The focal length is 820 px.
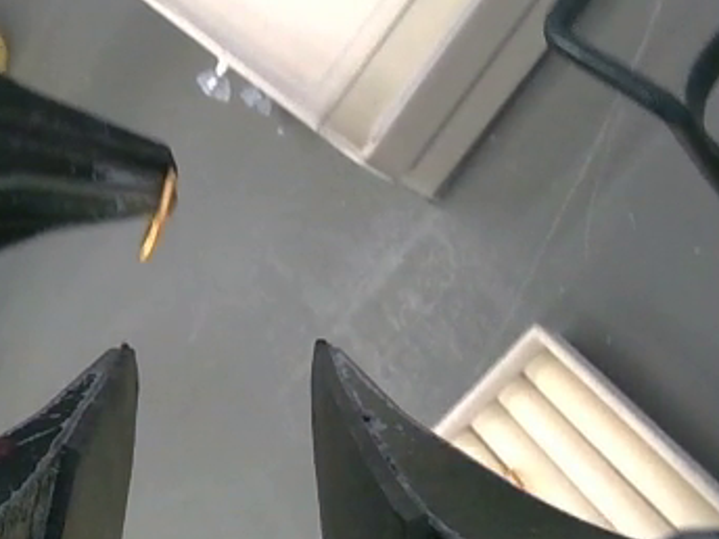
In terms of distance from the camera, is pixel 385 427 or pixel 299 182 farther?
pixel 299 182

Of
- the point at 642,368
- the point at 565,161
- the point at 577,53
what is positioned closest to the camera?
the point at 577,53

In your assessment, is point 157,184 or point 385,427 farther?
point 157,184

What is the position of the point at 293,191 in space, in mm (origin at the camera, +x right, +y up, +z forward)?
(-36, 42, 437)

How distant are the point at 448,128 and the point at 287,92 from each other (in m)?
0.07

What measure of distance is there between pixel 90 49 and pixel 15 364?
22.6 cm

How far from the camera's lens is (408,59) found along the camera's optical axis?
320mm

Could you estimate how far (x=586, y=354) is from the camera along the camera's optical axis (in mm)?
343

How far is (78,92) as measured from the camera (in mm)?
552

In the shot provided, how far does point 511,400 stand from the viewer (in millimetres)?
337

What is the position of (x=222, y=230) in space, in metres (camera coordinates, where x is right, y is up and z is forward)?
(-0.077, 0.022, 0.456)

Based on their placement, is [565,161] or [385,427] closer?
[385,427]

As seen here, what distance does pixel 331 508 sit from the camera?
117mm

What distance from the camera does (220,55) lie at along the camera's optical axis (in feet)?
1.30

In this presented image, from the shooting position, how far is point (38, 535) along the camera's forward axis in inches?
2.88

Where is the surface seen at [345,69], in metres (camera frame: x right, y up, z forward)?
(-0.006, 0.073, 0.301)

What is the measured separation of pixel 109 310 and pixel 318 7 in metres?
0.22

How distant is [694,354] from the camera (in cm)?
32.4

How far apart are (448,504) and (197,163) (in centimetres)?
41.7

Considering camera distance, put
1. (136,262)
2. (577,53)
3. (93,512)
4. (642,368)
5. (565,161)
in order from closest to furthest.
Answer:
(93,512)
(577,53)
(642,368)
(565,161)
(136,262)

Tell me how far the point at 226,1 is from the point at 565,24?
0.991 ft

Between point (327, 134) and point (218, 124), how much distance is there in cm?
18.0

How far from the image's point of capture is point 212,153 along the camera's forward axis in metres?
0.47
